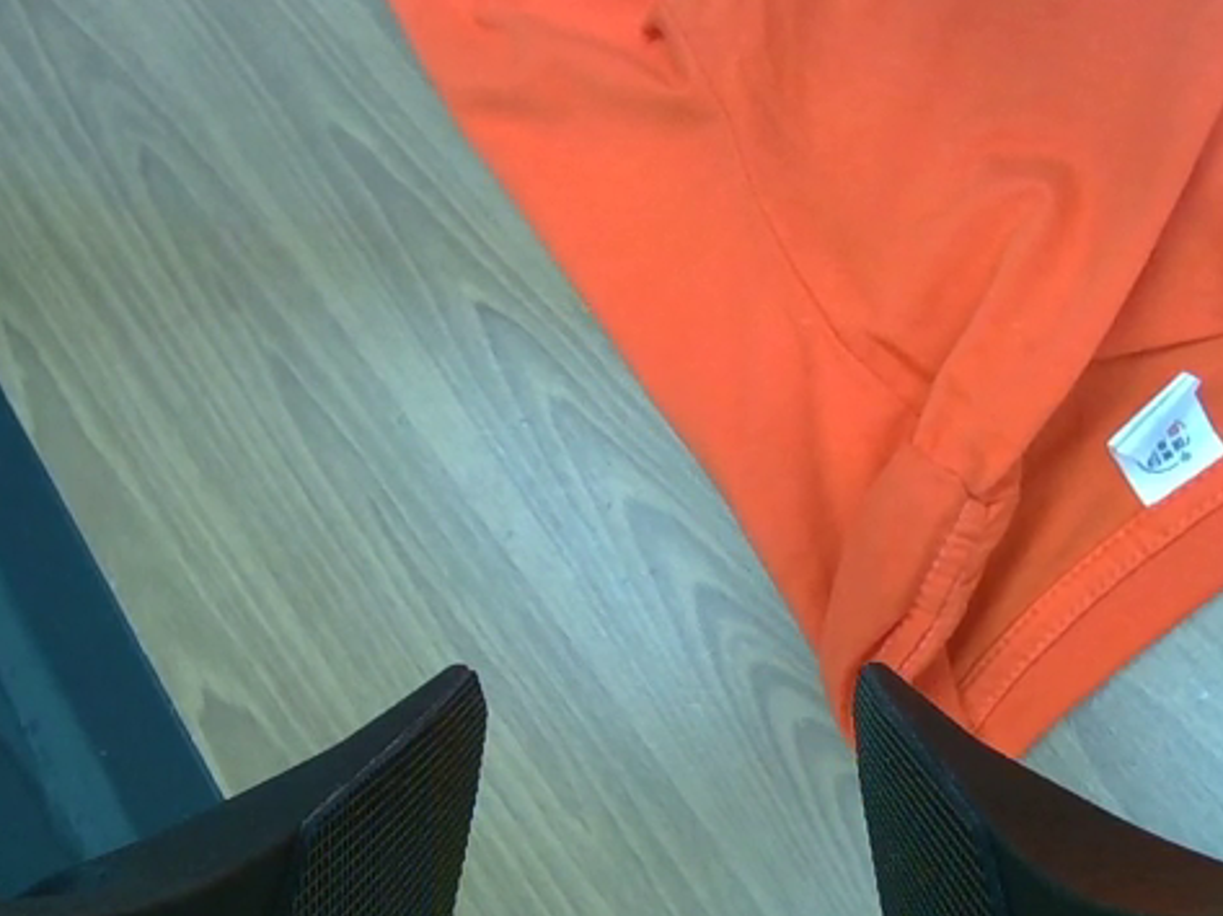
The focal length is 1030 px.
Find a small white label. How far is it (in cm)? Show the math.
Location: (1169, 441)
Edge pixels: (1122, 470), (1204, 414)
Span in the image = sqrt((1204 - 1122)^2 + (470 - 414)^2) = 99 px
Real span ≈ 2.5 cm
Depth = focal length * real span / span in the image = 1030 * 2.5 / 99 = 26.0 cm
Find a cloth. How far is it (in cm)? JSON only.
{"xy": [906, 203], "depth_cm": 29.5}
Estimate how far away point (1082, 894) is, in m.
0.067
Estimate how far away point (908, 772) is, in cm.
11.4
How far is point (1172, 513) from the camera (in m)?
0.273
